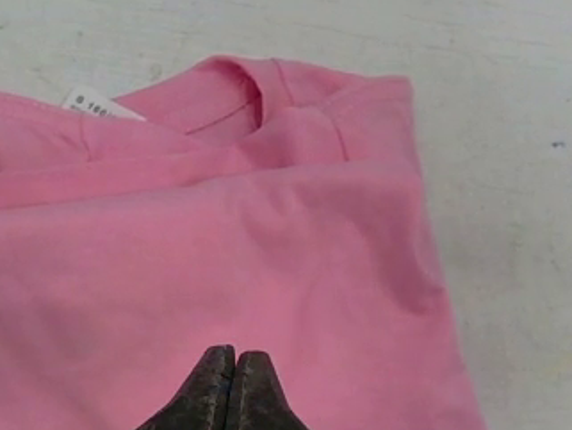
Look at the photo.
The distance from the camera to the spot at (501, 50) is 35.7 cm.
From the viewpoint of this photo, the spot at (412, 136) is 29.9 cm away.
The camera sees the spot at (553, 93) at a depth of 35.8 cm.
For the spot at (328, 213) versus the spot at (556, 425), closer to the camera is the spot at (328, 213).
The z-distance from the camera to the spot at (547, 386) is 30.2 cm.
The camera is separated from the spot at (284, 382) by 23.6 cm.
The spot at (556, 425) and the spot at (284, 382) sit about 13.6 cm from each other.
